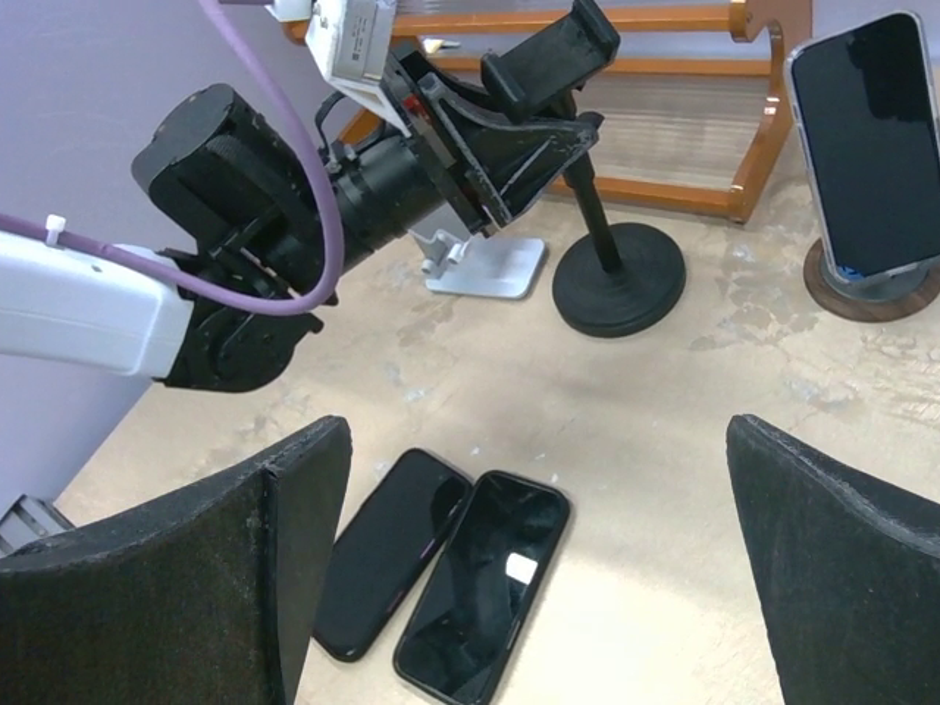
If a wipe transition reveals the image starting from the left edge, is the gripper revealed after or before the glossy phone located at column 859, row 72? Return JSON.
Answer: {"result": "before"}
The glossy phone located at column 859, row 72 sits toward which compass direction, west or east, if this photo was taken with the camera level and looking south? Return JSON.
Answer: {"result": "west"}
